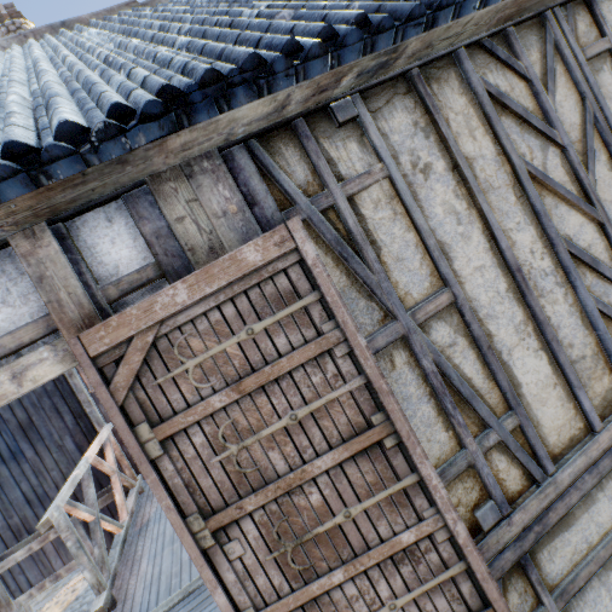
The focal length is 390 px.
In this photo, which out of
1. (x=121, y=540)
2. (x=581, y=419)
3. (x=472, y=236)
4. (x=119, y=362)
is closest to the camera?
(x=119, y=362)

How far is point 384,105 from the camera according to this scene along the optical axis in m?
2.38

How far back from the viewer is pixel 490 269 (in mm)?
2583

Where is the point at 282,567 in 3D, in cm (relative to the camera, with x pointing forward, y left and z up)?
(192, 12, -122)

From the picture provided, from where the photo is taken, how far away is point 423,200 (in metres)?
2.45

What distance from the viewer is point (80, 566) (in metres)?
3.80

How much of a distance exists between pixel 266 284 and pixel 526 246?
6.34 feet

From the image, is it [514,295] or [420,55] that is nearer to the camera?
[420,55]

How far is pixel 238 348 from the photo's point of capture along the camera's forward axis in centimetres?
179

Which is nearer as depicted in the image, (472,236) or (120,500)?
(472,236)

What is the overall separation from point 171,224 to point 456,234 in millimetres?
1764

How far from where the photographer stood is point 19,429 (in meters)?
6.60

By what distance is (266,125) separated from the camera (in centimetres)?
196

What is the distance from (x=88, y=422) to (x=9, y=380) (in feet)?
19.7

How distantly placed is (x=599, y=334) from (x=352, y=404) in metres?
2.07

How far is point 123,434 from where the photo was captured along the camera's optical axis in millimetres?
1800

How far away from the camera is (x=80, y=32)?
12.7 ft

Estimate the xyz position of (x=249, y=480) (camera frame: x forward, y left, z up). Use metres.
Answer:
(1.87, 0.27, -0.80)

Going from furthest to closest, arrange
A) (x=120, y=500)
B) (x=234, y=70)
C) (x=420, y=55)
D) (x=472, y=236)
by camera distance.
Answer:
1. (x=120, y=500)
2. (x=472, y=236)
3. (x=420, y=55)
4. (x=234, y=70)

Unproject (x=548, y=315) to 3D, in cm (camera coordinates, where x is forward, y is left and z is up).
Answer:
(271, -163, -5)

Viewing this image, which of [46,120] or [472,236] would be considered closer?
[46,120]

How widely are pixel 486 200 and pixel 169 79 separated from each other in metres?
2.08

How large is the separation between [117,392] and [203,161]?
4.09 feet
